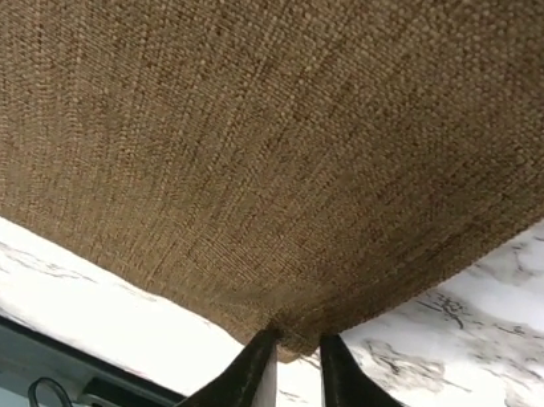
### I need to know whether the cloth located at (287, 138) is less than 20 cm from the hand's fingertips.
Yep.

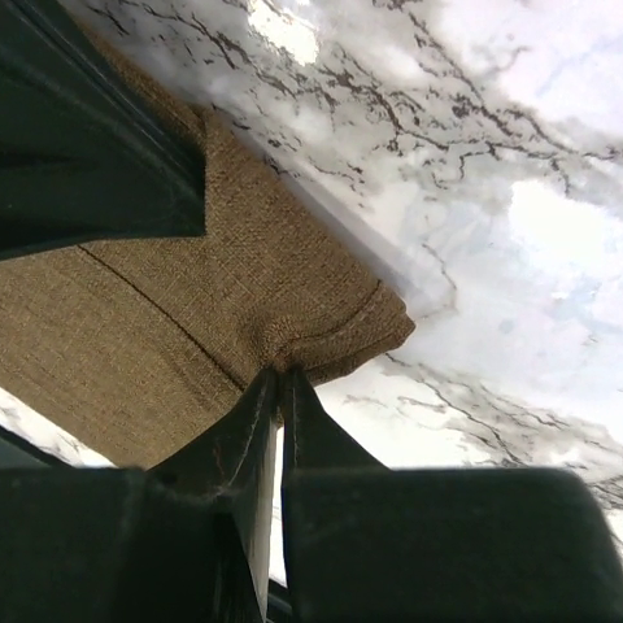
### I need to know whether the cloth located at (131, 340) is less than 4.3 cm from the hand's fingertips.
Nope.

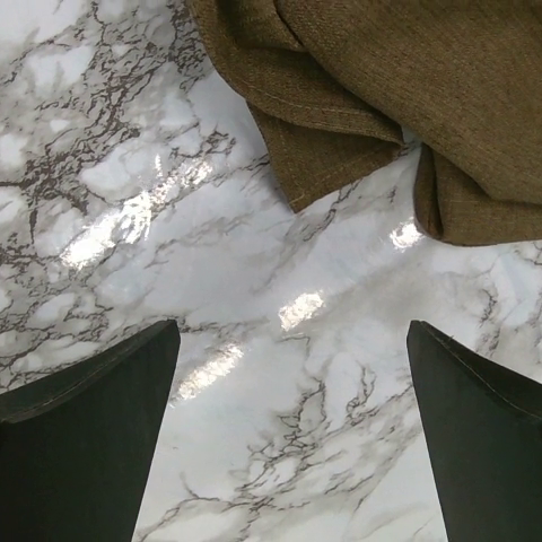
### I need to know whether the cloth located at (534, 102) is less than 35 cm from the hand's fingertips.
Yep.

